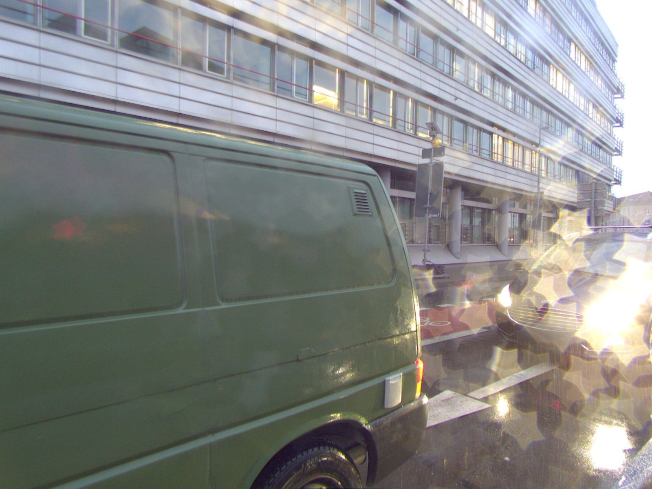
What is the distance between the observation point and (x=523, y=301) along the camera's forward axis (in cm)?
518

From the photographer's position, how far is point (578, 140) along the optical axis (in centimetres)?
3290

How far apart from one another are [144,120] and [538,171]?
3033 centimetres

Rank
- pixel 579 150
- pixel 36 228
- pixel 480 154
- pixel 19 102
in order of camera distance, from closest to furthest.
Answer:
1. pixel 36 228
2. pixel 19 102
3. pixel 480 154
4. pixel 579 150

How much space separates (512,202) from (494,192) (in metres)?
2.91

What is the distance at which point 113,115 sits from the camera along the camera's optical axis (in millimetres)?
1331

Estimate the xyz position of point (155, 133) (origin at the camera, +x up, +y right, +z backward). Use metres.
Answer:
(0.35, -0.56, -1.33)

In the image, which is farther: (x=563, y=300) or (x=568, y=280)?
(x=568, y=280)

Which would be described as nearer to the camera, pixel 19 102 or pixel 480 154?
pixel 19 102

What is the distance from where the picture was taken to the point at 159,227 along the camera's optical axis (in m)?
1.23

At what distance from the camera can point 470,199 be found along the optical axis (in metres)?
22.9

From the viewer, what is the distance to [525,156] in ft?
84.6

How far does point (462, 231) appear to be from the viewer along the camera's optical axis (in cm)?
2280

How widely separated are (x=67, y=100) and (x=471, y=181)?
2190cm

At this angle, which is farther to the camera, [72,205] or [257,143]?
[257,143]

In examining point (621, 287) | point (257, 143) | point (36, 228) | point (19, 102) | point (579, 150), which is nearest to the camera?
point (36, 228)

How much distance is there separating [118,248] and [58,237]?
0.67 ft

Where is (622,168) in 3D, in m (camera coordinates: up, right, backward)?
(8.32, 33.74, -44.92)

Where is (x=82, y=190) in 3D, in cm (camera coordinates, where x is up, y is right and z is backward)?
(14, -67, -113)

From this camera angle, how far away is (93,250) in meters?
1.11

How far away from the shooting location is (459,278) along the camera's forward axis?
15303 mm

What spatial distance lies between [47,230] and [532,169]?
30.1m

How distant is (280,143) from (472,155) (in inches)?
820
